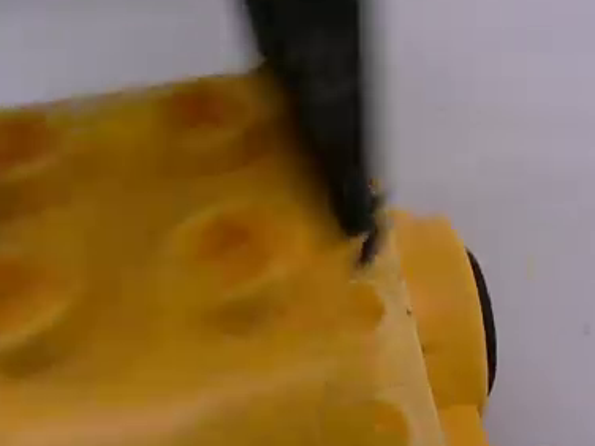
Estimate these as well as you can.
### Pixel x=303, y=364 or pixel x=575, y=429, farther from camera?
pixel x=575, y=429

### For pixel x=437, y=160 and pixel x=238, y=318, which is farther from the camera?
pixel x=437, y=160

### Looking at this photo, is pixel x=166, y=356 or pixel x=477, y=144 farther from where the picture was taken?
pixel x=477, y=144

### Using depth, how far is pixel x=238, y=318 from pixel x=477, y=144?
10.8cm

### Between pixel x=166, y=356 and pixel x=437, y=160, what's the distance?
10.4cm

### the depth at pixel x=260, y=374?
6.0cm

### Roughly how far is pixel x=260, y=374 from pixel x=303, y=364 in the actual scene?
0.4cm

